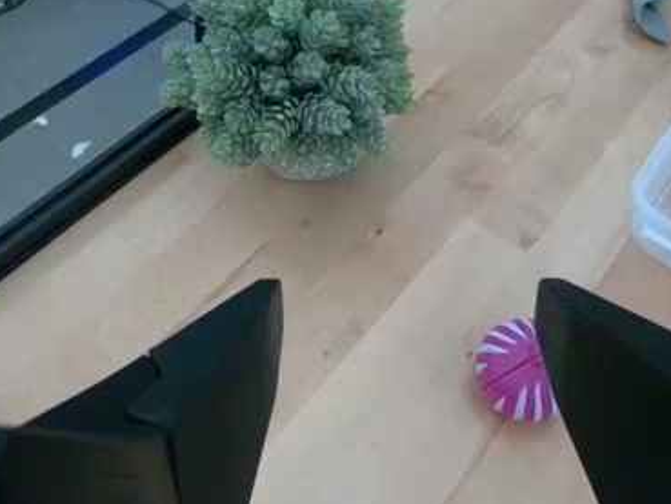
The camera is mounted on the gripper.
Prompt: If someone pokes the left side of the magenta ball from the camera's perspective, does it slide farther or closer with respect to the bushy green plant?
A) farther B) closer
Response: A

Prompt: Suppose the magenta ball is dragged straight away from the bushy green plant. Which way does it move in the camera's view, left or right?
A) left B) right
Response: B

